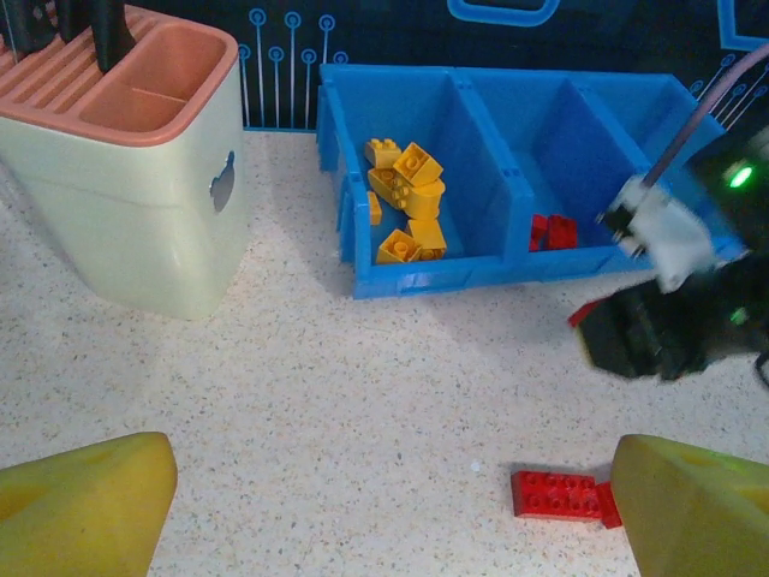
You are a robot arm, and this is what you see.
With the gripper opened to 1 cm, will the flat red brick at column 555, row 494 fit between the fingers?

No

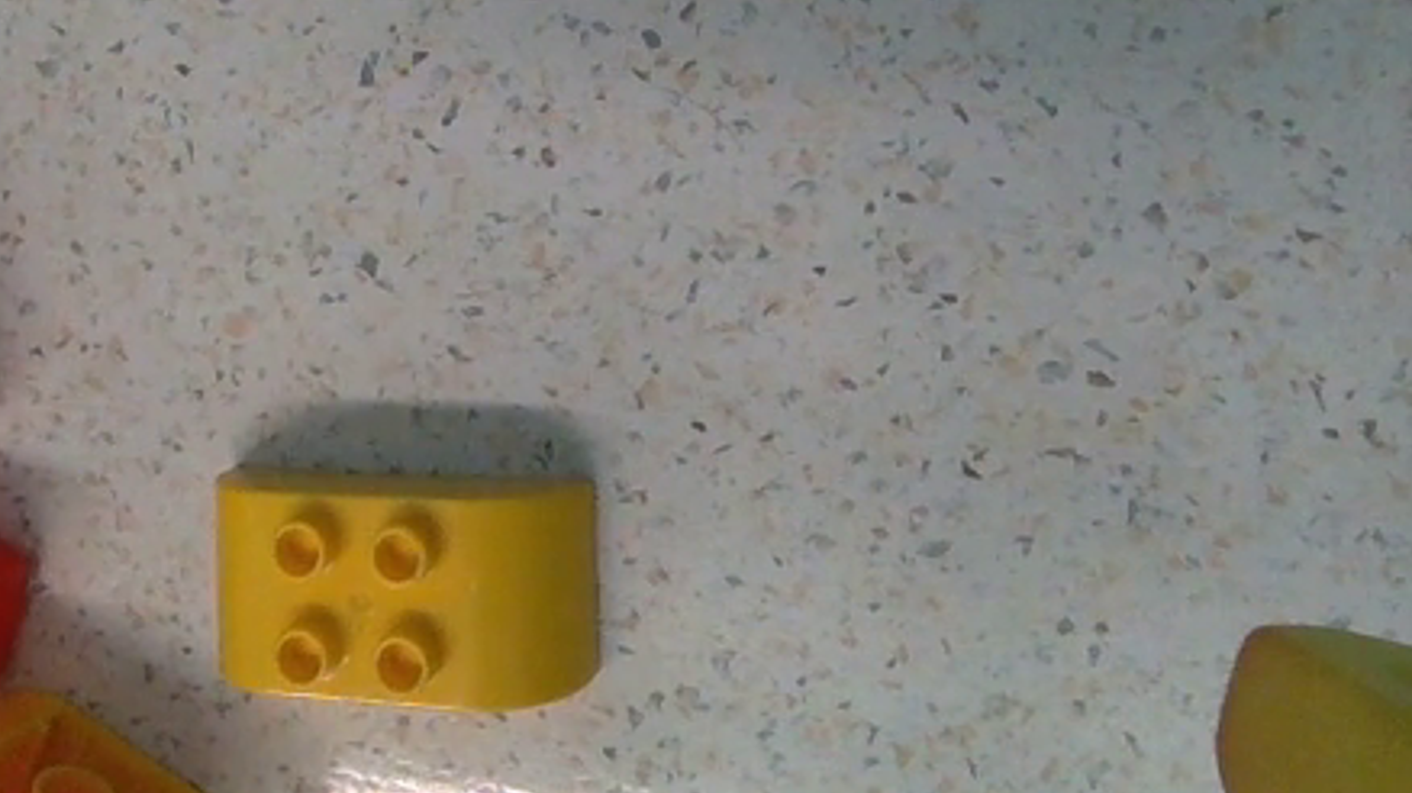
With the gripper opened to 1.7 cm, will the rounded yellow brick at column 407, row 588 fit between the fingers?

No

